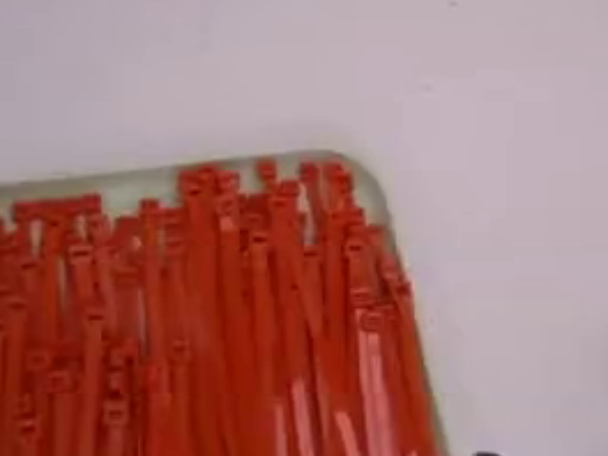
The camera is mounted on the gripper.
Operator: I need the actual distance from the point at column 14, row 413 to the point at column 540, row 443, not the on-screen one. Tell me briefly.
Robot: roughly 221mm
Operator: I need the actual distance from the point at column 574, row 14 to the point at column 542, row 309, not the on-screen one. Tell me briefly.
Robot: roughly 183mm
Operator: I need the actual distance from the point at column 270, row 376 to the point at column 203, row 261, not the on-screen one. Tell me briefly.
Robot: roughly 58mm
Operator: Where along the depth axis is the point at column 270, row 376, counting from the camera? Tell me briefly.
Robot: Close to 387mm.
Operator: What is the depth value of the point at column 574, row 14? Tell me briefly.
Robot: Maybe 500mm.
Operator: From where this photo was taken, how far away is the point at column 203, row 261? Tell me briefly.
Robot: 401mm, roughly.
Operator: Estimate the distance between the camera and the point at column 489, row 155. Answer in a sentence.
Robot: That's 456mm.
